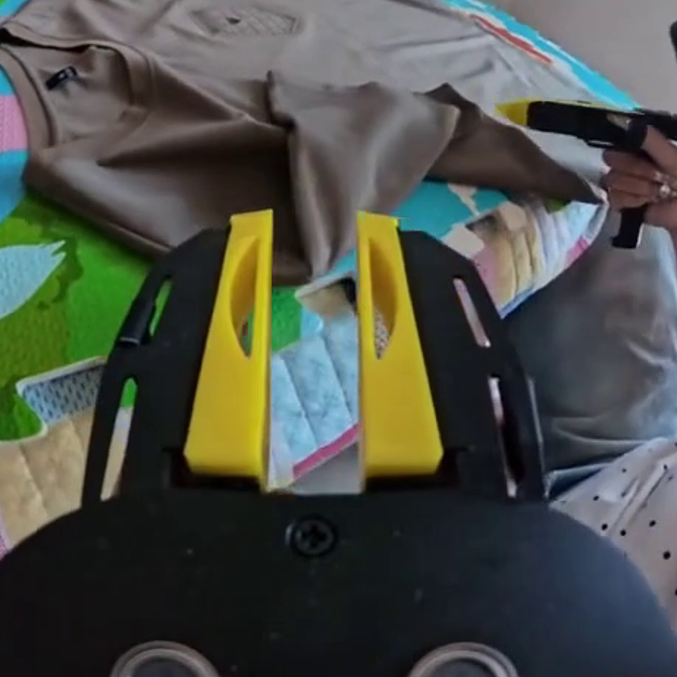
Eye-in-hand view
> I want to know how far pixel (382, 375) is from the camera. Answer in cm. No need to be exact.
about 8 cm
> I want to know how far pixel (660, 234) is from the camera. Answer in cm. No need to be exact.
about 45 cm
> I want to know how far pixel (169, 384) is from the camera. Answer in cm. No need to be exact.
about 8 cm
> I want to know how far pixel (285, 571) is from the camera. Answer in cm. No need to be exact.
about 5 cm
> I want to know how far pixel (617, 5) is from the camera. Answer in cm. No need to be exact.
about 107 cm
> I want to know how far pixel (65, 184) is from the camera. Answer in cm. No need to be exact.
about 19 cm
